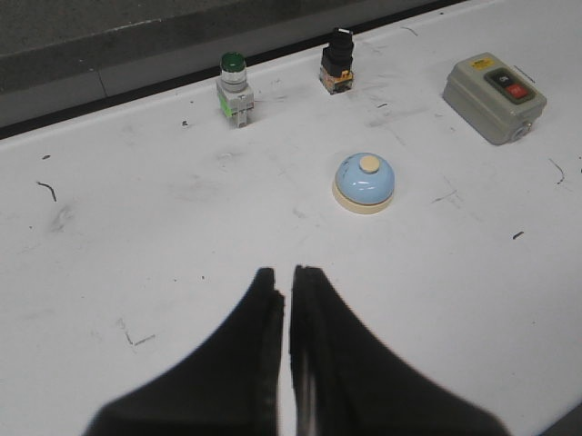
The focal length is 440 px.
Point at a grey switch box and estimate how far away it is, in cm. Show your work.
Location: (486, 91)
Edges: (454, 66), (529, 129)
Apparent size = sqrt((529 - 454)^2 + (129 - 66)^2) = 98 px
Real size: about 10.9 cm
Distance from the camera = focal length * real size / apparent size = 440 * 10.9 / 98 = 48.9 cm
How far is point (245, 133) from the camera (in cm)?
49.9
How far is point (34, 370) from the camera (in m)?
0.34
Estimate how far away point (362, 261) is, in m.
0.41
